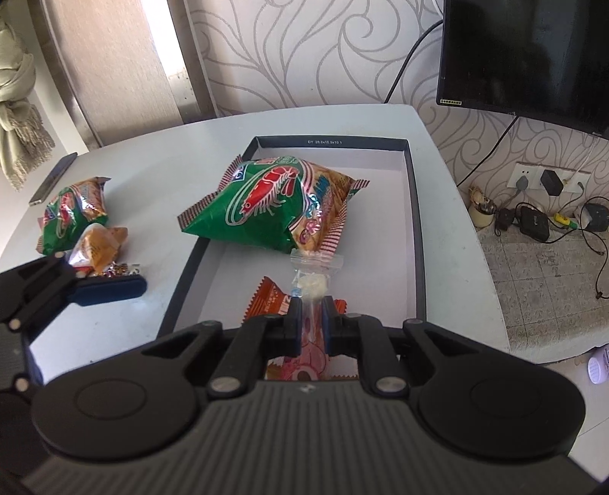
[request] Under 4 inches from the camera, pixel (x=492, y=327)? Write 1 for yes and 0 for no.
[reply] 0
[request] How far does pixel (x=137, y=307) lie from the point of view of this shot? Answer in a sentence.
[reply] I'd say 9.0 inches.
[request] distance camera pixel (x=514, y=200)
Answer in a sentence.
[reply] It's about 26.4 inches away.
